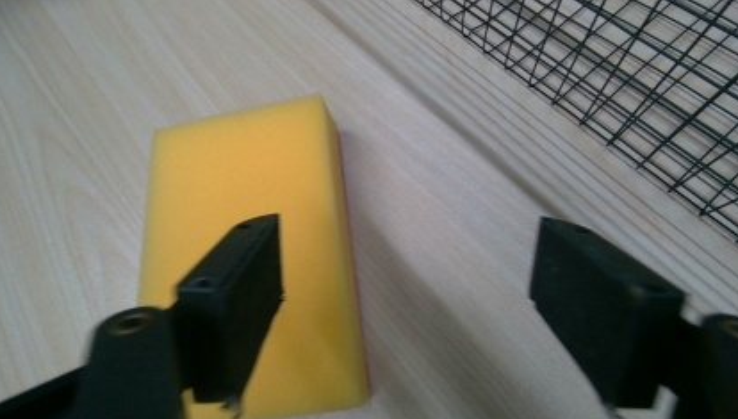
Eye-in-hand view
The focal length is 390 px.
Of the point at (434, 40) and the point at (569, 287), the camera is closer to the point at (569, 287).
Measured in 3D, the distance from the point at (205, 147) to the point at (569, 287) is 12.7 centimetres.
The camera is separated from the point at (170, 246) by 13.3 centimetres.
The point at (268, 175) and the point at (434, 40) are 10.5 centimetres apart.
